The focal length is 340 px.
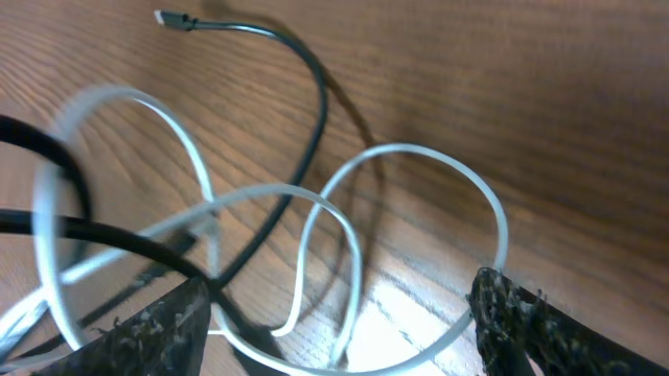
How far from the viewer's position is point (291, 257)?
7.22 inches

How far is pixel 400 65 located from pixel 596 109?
0.261ft

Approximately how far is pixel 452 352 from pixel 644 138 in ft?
0.347

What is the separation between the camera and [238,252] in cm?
20.2

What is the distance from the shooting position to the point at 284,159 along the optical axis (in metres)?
0.190

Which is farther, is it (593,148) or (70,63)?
(70,63)

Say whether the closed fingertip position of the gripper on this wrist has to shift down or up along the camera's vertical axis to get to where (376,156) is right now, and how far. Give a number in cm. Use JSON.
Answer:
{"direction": "up", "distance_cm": 4.9}

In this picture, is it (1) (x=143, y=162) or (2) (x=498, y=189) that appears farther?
(1) (x=143, y=162)

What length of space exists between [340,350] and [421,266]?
0.195 ft

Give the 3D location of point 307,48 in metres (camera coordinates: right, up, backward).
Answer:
(-0.013, 0.076, -0.187)

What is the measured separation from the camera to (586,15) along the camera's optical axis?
0.125m

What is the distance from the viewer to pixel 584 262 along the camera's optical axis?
12.0 cm

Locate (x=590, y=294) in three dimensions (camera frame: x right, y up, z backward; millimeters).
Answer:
(92, -38, -119)

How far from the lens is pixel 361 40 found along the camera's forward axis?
0.171 meters

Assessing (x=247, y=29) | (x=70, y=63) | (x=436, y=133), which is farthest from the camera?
(x=70, y=63)

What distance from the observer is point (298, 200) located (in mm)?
184

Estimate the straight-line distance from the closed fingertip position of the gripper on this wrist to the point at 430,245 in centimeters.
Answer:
6.9

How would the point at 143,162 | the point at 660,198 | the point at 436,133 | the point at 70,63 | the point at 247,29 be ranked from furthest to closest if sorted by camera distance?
the point at 70,63 > the point at 143,162 > the point at 247,29 > the point at 436,133 > the point at 660,198

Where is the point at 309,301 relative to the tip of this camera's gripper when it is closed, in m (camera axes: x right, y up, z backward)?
(-0.011, -0.025, -0.081)

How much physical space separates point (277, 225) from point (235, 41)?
0.122m

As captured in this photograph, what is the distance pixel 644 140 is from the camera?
0.115 m

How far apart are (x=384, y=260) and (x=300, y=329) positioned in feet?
0.199

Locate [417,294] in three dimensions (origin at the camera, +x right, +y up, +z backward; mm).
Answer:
(38, -47, -149)

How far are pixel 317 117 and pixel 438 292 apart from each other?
0.343ft

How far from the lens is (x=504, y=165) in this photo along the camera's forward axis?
0.135 m

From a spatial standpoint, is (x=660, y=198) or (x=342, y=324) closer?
(x=660, y=198)

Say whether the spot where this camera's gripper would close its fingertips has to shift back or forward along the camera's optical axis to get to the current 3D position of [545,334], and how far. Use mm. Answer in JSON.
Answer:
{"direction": "back", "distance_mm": 28}
